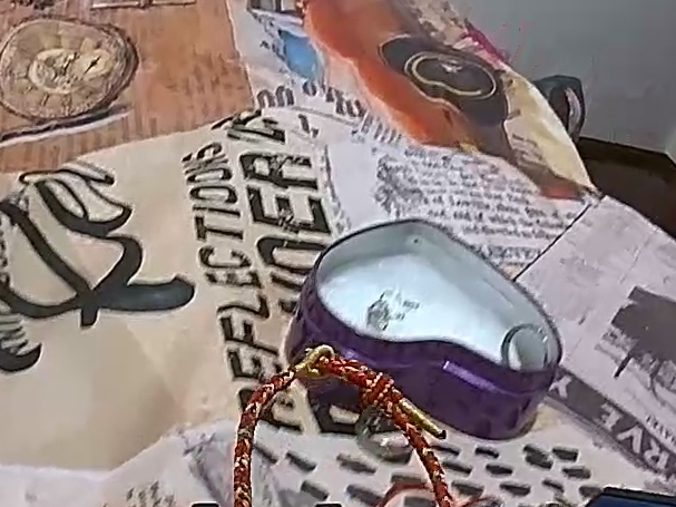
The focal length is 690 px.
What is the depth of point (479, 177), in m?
0.403
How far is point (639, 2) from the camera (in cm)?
158.9
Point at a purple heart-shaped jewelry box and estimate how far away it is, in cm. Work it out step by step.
Location: (402, 298)
Edges: (311, 269), (554, 375)
Size in the image = sqrt((554 - 311)^2 + (375 - 269)^2) = 265 px
Real size: about 9.7 cm
Distance = focal length * real size / size in the image = 690 * 9.7 / 265 = 25.3 cm
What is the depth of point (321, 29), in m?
0.723
